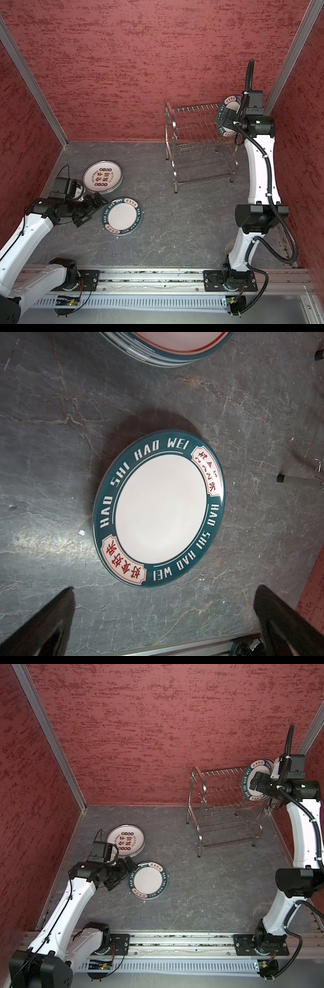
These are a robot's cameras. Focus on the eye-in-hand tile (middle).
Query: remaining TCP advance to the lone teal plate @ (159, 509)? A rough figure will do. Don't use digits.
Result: Fourteen centimetres
